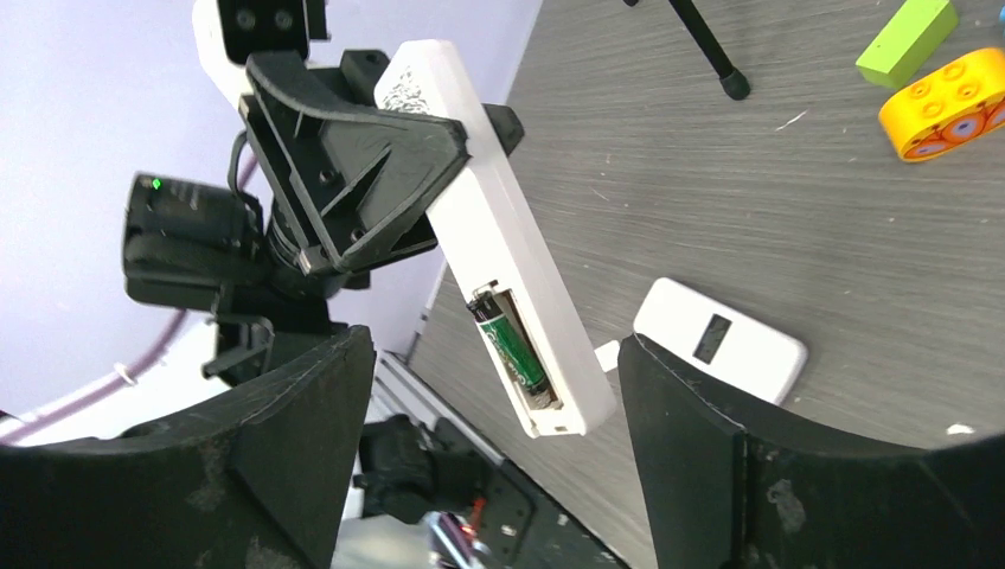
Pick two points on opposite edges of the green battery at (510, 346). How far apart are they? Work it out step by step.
True span ~ 4.8 cm
Endpoints: (475, 297), (551, 404)
Span in the image = sqrt((551 - 475)**2 + (404 - 297)**2) = 131 px
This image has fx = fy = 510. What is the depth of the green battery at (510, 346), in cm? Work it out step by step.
Depth = focal length * true span / span in the image = 510 * 4.8 / 131 = 18.7 cm
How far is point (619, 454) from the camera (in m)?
0.440
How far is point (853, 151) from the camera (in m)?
0.358
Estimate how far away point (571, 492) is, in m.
0.467
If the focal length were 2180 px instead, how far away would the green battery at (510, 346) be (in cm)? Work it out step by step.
Depth = focal length * true span / span in the image = 2180 * 4.8 / 131 = 79.9 cm
